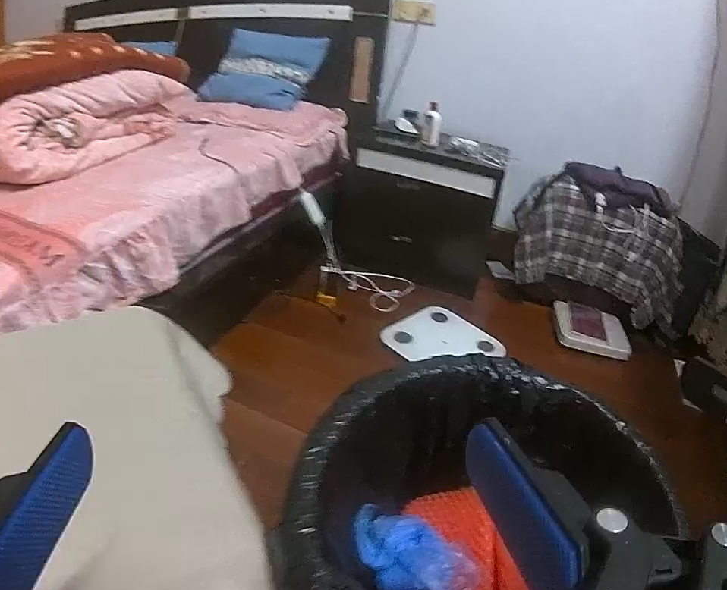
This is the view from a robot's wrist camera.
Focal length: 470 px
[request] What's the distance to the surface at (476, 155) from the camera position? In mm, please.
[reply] 1440 mm.
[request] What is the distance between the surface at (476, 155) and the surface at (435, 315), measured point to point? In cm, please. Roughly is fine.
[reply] Roughly 53 cm.
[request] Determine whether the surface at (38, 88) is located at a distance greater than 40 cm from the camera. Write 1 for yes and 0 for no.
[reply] 1
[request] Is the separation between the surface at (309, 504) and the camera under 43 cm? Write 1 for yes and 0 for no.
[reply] 1
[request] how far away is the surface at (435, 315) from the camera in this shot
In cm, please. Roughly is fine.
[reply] Depth: 146 cm.
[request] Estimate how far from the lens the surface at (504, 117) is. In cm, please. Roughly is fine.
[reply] Its depth is about 163 cm.
